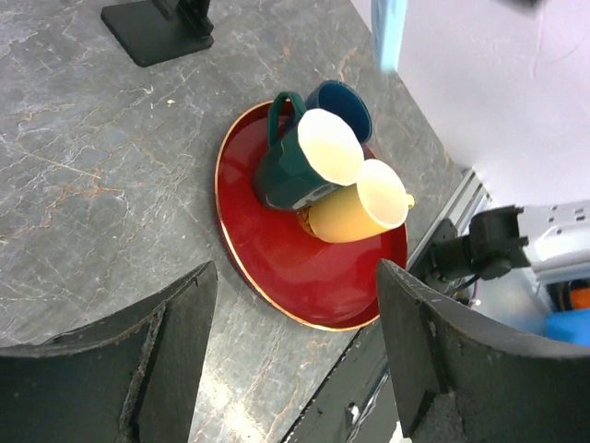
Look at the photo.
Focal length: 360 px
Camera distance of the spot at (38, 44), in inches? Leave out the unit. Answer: 13.1
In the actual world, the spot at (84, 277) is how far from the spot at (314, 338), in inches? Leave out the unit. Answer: 9.6
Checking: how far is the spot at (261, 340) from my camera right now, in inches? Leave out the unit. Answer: 14.7
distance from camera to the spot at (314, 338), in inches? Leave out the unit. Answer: 16.3
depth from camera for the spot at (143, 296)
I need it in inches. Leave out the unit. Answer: 12.6
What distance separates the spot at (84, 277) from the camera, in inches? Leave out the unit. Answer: 11.7
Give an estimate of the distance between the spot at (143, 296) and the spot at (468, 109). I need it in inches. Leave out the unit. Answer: 27.3
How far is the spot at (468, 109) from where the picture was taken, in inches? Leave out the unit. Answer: 28.6
